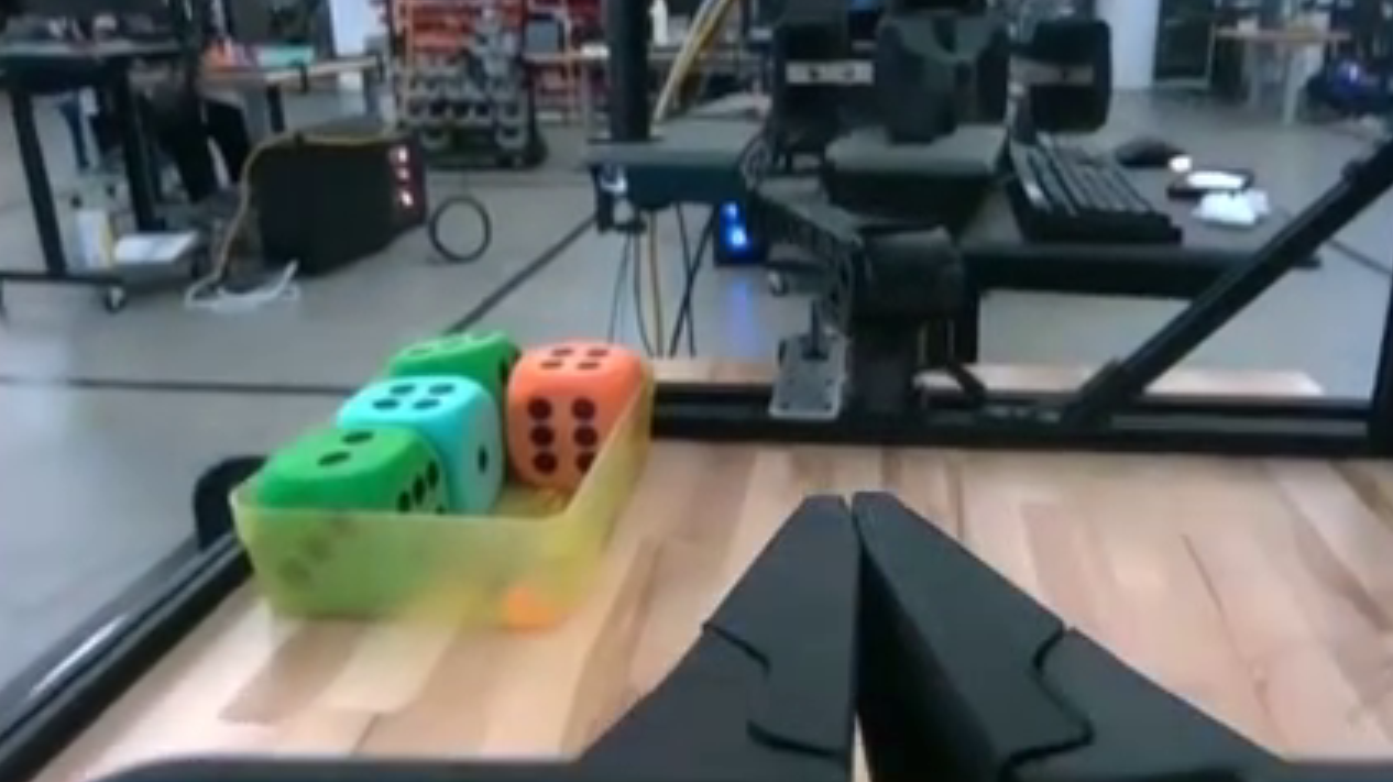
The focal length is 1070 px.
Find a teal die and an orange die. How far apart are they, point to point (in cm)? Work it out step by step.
Teal die: at (434, 404), depth: about 64.9 cm
Orange die: at (572, 381), depth: about 69.9 cm
Gap across the image: about 7.7 cm
Depth gap = 69.9 - 64.9 = 5.0 cm
Distance = sqrt(gap across the image^2 + depth gap^2) = sqrt(7.7^2 + 5.0^2) = 9.2 cm
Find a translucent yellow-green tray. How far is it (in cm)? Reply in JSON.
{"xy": [463, 569], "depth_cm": 54.8}
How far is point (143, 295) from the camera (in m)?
4.33
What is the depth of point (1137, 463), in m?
0.74
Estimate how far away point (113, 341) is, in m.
3.81
